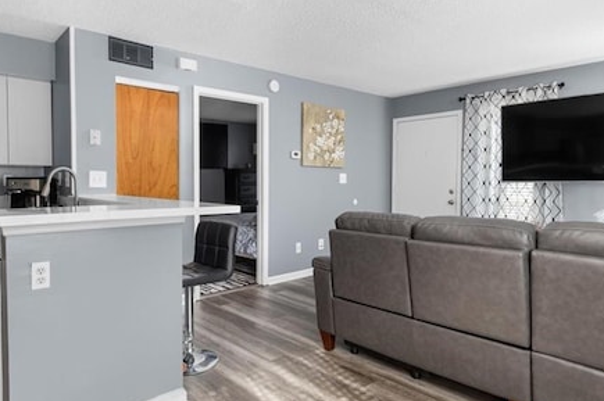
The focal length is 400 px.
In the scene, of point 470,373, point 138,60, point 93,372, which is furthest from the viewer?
point 138,60

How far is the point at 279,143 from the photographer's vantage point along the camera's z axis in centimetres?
462

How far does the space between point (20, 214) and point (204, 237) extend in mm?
1287

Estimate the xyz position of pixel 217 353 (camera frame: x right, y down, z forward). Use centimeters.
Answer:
(-59, 104, 278)

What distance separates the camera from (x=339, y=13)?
9.49ft

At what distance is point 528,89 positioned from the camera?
4841 mm

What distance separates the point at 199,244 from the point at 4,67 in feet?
7.28

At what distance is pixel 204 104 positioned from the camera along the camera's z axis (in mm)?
6226

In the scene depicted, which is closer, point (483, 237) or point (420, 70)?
point (483, 237)

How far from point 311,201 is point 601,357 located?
3518 mm

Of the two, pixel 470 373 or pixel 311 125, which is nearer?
pixel 470 373

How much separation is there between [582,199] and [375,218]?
3289mm

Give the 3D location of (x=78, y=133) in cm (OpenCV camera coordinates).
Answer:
(-181, -54, 309)

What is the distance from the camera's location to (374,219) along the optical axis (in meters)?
2.52

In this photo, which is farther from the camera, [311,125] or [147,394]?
[311,125]

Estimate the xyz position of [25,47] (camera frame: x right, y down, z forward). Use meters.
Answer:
(-2.33, -1.29, 3.14)

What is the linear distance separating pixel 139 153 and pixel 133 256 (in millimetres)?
1907

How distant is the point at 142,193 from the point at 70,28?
1489 mm

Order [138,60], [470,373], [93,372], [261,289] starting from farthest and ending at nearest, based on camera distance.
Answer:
[261,289], [138,60], [470,373], [93,372]

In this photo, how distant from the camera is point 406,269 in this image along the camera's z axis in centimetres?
234

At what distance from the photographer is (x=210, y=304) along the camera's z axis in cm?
383

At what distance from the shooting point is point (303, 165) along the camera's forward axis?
4.90 meters

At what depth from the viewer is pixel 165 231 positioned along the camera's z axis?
80.7 inches
